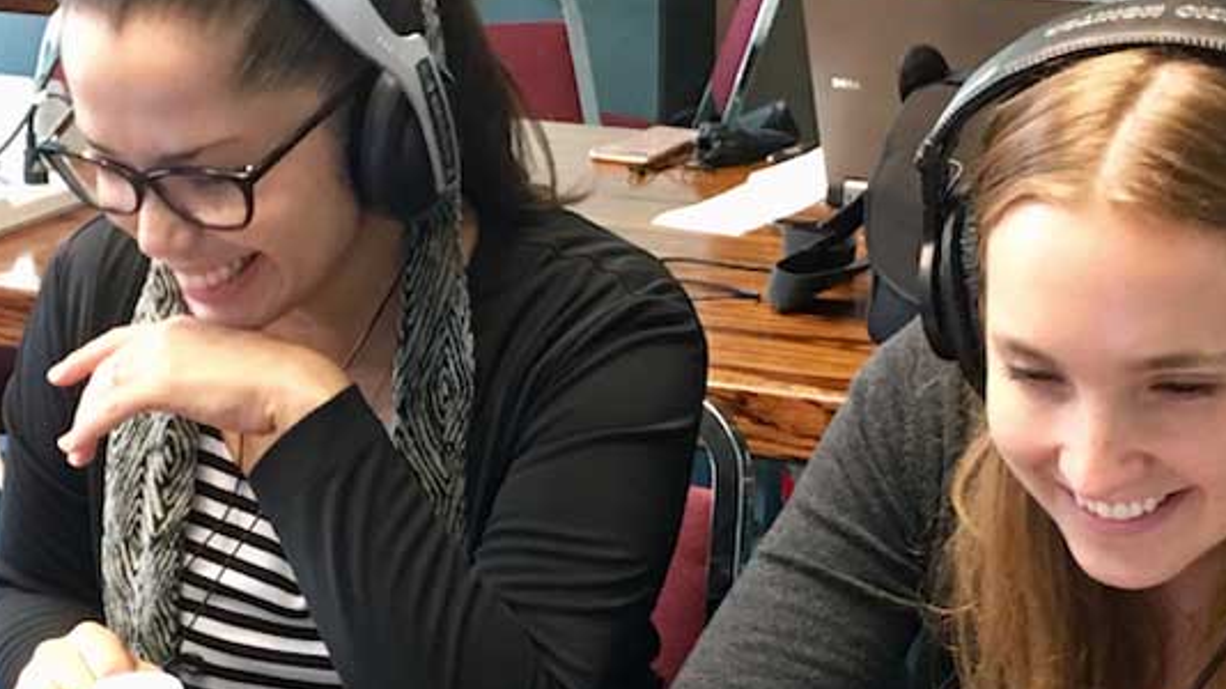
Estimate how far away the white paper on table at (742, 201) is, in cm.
244.3
